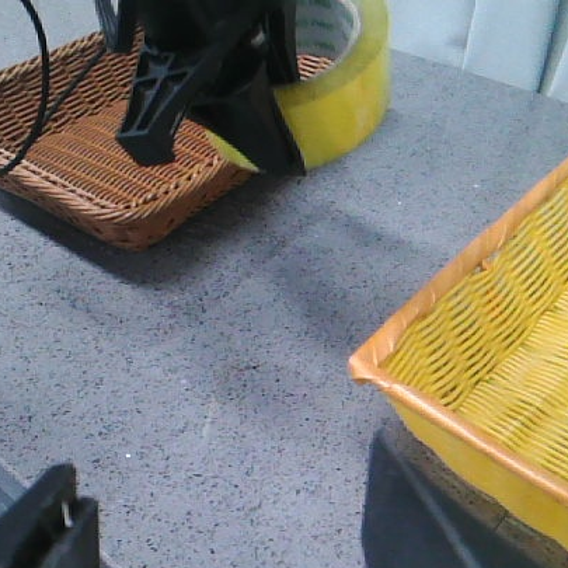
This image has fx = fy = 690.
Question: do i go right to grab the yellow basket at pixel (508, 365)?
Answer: Yes.

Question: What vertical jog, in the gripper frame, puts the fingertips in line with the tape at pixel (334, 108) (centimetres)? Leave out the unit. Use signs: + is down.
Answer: -4.8

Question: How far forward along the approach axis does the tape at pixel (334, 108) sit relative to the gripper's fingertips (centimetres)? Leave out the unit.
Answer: 26.7

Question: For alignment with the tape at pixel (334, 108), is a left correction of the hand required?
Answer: No.

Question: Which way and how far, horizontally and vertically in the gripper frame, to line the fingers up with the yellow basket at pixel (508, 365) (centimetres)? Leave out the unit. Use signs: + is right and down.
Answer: [17.4, 10.3]

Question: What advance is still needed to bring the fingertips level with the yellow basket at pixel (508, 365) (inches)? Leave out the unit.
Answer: 11.4

